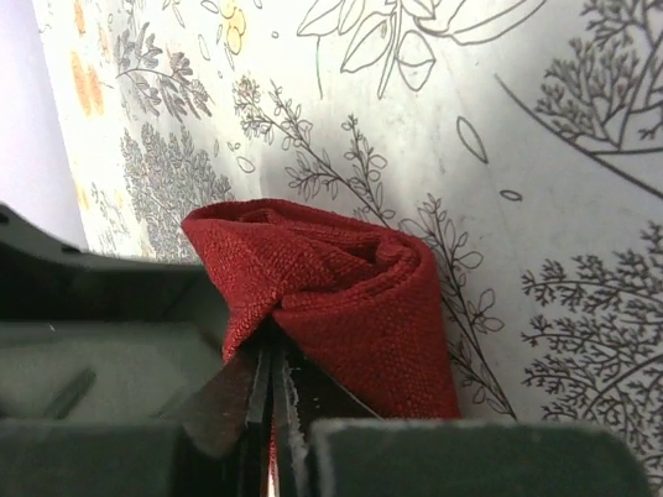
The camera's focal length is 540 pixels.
measured depth of pixel 491,398: 4.1 inches.
distance from pixel 182,407 to pixel 162,340: 1.6 inches.
pixel 182,407 z distance from camera: 3.3 inches.
pixel 406,255 z distance from camera: 4.2 inches.
camera range to pixel 652,231: 2.8 inches.
farther from lens, pixel 440,257 or pixel 306,202: Pixel 306,202.
direct distance pixel 491,398–pixel 652,231: 1.8 inches.
sensor-to-pixel 162,340 distance: 4.8 inches.
